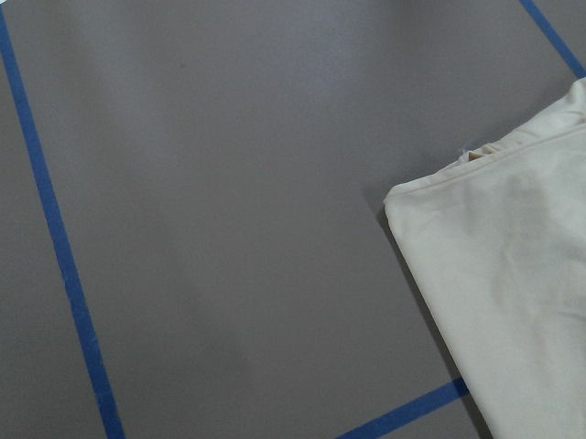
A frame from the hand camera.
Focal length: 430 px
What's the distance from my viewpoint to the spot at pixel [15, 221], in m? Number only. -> 0.288
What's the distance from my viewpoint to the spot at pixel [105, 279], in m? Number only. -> 0.277
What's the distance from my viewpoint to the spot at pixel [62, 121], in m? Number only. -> 0.311
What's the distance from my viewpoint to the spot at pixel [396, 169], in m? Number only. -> 0.300
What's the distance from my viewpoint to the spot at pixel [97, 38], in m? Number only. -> 0.334
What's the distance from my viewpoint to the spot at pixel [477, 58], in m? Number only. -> 0.328
